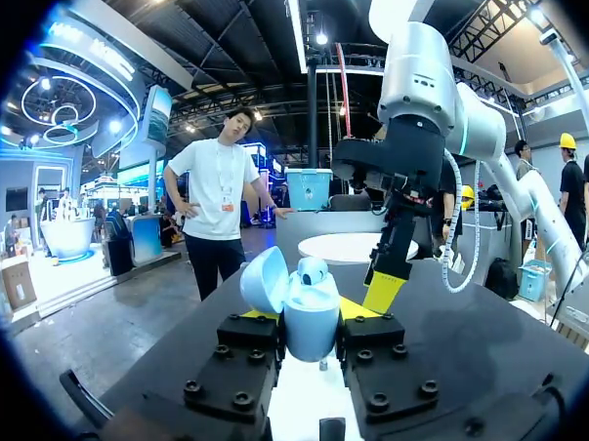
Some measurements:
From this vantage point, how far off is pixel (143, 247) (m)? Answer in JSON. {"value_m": 2.41}
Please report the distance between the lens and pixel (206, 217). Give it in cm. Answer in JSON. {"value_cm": 106}
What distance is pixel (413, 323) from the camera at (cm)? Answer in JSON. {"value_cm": 28}
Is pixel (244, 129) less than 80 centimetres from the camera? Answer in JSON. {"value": false}
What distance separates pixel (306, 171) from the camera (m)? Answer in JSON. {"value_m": 1.51}
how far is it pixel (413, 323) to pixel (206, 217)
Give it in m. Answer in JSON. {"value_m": 1.06}
